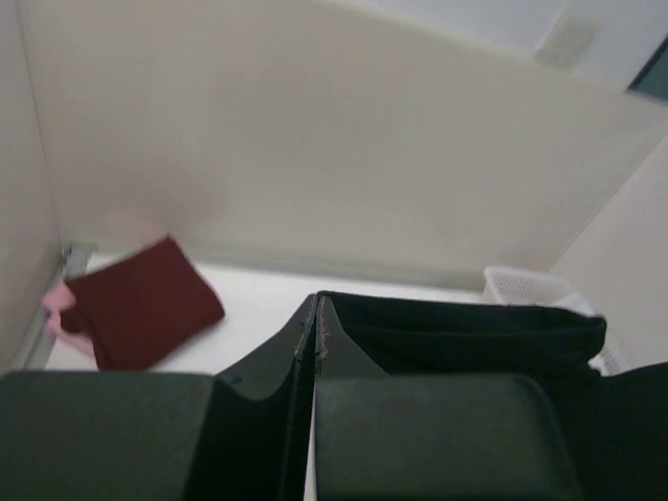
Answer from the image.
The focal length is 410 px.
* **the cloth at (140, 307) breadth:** 20 centimeters.
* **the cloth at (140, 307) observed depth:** 68 centimeters.
